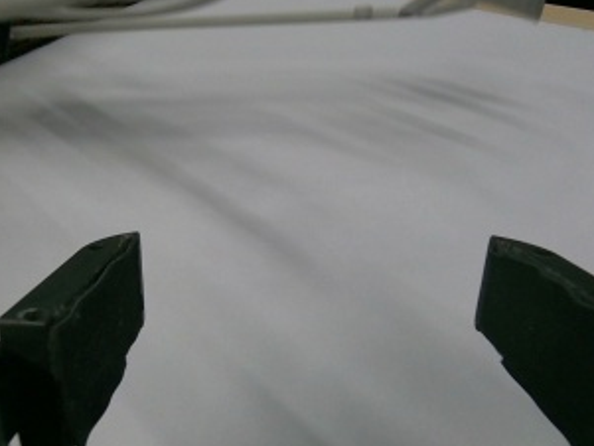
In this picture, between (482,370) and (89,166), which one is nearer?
(482,370)

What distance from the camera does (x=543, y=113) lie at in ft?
0.93

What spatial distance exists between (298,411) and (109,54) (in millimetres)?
356

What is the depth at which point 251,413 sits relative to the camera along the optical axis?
16.4 cm

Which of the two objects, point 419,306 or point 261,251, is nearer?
point 419,306

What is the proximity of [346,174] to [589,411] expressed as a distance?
190mm

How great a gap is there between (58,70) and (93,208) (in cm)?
19.8

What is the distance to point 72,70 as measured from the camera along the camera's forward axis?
0.36 m

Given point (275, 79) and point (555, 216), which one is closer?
point (555, 216)

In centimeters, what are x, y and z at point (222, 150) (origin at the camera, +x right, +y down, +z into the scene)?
(-4.9, -4.6, 27.4)

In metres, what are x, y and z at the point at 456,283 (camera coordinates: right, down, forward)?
(0.072, 0.027, 0.200)

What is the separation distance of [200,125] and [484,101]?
19.3cm

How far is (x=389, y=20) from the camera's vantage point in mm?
382

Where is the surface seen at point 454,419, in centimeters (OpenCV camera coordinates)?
(5.7, 7.2, 16.1)

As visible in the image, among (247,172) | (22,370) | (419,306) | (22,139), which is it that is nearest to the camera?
(22,370)

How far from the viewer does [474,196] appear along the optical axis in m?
0.24

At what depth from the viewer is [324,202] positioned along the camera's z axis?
239 millimetres

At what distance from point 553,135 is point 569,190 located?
0.159 ft

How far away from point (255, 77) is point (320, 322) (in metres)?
0.22

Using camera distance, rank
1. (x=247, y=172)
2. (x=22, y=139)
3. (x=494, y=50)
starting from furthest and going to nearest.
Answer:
1. (x=494, y=50)
2. (x=22, y=139)
3. (x=247, y=172)

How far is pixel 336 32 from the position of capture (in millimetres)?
381

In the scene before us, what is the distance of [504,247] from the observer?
0.306ft

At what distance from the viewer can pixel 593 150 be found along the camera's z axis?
256mm
